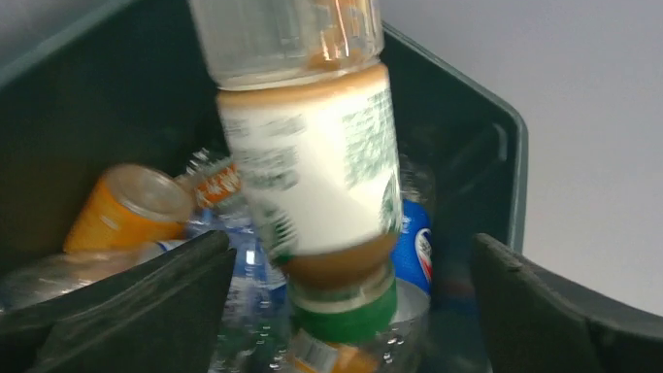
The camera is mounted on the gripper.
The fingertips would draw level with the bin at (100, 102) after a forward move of 11.0 cm.
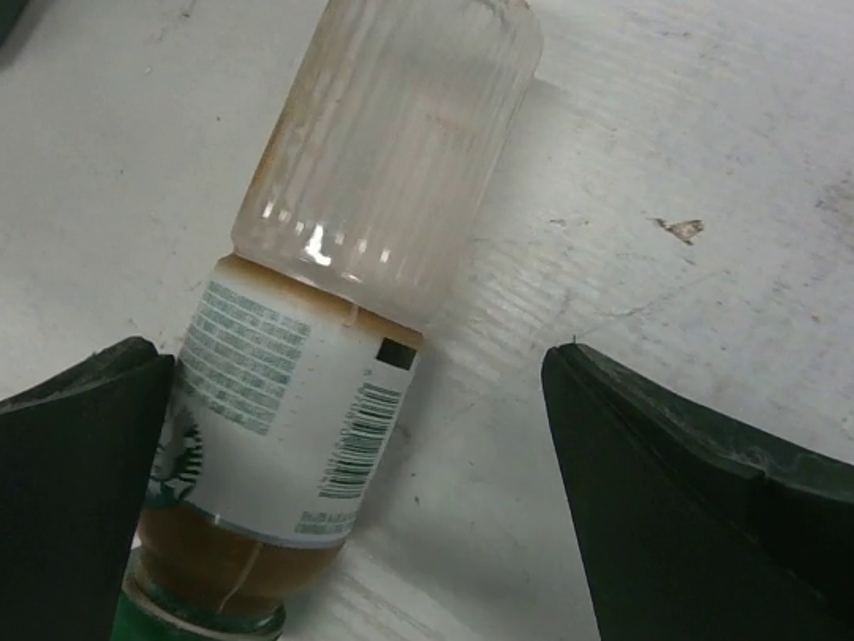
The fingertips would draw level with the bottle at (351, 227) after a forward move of 1.6 cm.
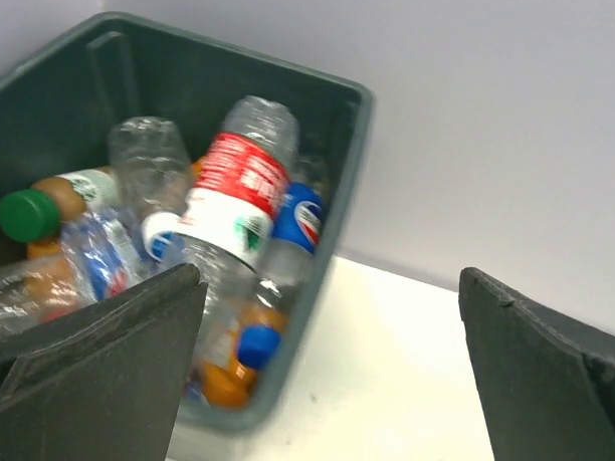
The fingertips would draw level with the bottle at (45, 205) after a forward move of 13.9 cm.
